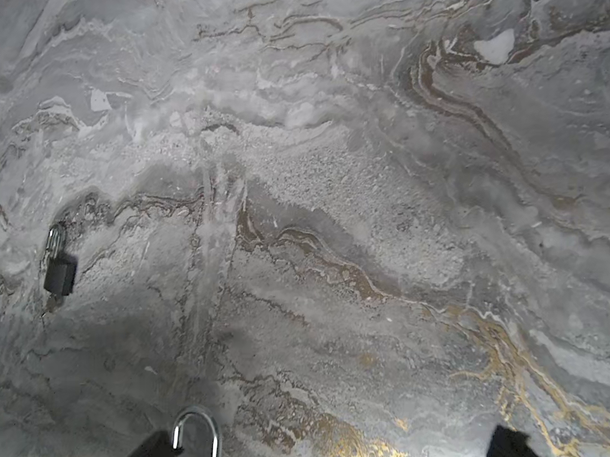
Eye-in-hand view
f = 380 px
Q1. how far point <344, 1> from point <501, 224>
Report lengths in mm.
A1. Approximately 177 mm.

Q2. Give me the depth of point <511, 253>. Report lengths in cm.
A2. Roughly 19.6 cm.

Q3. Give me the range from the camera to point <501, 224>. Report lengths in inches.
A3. I'd say 7.9 in.

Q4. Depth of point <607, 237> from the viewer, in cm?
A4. Roughly 17.5 cm from the viewpoint.

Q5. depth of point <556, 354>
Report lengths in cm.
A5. Approximately 18.1 cm.

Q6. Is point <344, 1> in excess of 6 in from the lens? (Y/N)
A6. Y

